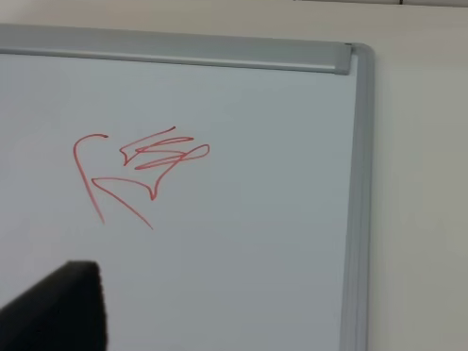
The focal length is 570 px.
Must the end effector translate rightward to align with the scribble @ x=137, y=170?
No
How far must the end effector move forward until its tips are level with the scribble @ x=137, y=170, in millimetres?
259 mm
